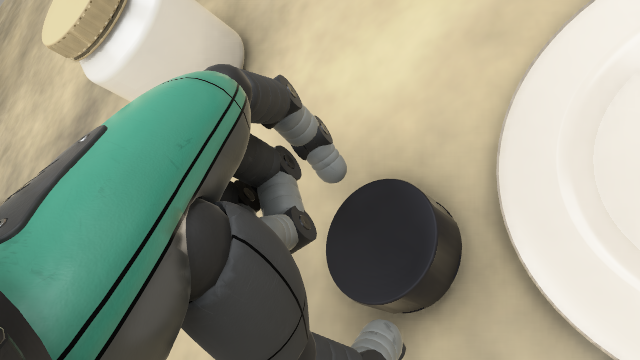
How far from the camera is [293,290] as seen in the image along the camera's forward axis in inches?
4.37

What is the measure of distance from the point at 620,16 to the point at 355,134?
128 mm

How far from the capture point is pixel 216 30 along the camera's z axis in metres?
0.33

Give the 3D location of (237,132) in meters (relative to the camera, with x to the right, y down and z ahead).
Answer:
(-0.021, -0.012, 0.121)

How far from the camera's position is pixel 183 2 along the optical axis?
31.2cm

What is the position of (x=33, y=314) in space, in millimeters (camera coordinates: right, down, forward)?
(-42, 20, 69)

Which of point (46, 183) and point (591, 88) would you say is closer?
point (46, 183)

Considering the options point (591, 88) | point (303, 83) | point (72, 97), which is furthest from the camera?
point (72, 97)

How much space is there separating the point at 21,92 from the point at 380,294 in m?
0.70

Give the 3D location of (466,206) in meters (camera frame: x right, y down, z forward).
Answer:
(0.063, 0.011, 0.205)

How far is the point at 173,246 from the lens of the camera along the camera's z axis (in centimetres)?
8.9

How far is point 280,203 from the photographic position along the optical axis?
17.3 centimetres

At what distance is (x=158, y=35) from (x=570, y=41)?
9.02 inches

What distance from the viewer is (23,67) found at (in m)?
0.73

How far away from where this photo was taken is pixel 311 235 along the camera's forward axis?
17.2 centimetres

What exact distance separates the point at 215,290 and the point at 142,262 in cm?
2.0

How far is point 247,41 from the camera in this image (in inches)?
14.18

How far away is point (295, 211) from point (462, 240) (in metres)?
0.08

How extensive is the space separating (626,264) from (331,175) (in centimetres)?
11.1

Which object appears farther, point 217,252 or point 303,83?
point 303,83

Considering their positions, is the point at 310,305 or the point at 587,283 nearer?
the point at 587,283

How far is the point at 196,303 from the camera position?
0.322 feet

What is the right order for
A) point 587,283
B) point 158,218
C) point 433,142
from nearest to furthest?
point 158,218
point 587,283
point 433,142
